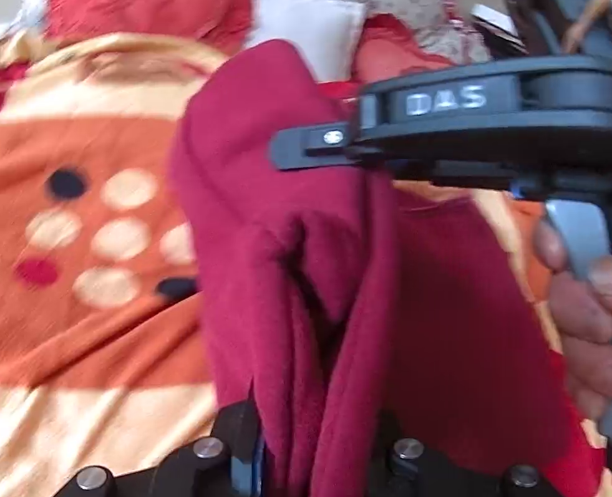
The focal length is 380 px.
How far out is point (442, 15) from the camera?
94.4cm

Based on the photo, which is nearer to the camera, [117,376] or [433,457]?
[433,457]

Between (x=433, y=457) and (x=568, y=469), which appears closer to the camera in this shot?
(x=433, y=457)

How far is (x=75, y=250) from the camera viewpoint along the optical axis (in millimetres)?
230

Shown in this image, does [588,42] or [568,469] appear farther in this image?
[568,469]

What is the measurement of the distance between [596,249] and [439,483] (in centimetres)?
8.1

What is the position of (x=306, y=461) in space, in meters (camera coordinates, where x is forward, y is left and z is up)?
(0.078, 0.000, -0.049)

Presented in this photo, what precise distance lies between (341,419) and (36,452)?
0.564ft

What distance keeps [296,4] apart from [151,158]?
652mm

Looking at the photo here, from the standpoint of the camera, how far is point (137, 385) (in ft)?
0.627

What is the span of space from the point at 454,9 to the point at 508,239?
38.24 inches

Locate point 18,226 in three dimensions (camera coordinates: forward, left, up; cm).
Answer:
(21.7, 20.5, 2.0)

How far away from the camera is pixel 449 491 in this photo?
2.38 inches

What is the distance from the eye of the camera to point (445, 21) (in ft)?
3.162

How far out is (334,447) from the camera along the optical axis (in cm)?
7.5

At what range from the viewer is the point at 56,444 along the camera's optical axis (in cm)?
14.8

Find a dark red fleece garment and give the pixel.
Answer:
(294,287)

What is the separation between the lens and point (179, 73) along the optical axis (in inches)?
14.61
